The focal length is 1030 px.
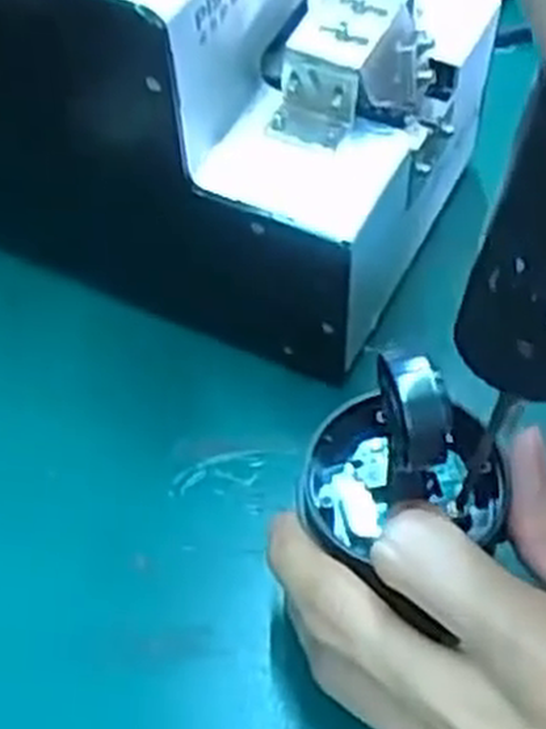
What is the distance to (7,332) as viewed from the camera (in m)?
0.394

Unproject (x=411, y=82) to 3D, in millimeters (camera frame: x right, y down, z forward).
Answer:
(45, -93, 349)

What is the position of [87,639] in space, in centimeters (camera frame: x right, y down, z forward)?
(-7.4, 11.0, 40.5)

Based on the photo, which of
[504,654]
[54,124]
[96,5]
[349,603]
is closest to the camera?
[504,654]

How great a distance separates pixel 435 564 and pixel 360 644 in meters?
0.029

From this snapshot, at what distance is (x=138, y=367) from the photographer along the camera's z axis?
401 millimetres

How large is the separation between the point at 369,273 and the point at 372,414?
8.7 centimetres

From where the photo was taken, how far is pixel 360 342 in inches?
15.15

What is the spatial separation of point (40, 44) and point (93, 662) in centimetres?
23.5

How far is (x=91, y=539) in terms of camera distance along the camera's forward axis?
40.8 cm

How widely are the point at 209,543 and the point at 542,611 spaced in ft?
0.652

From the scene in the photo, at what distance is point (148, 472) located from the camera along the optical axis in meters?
0.410

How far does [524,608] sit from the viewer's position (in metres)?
0.233

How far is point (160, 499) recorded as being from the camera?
1.349 feet

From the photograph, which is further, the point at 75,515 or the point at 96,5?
the point at 75,515

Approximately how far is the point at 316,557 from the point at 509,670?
0.203 ft

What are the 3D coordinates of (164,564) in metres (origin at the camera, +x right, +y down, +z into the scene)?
(-0.044, 0.080, 0.412)

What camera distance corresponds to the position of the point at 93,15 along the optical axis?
284 mm

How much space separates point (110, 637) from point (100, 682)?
0.018m

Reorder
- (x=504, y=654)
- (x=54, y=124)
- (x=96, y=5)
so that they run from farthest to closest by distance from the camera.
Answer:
(x=54, y=124), (x=96, y=5), (x=504, y=654)

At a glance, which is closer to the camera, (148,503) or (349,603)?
(349,603)

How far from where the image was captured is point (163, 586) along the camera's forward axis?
0.412 meters

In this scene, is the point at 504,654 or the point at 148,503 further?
the point at 148,503
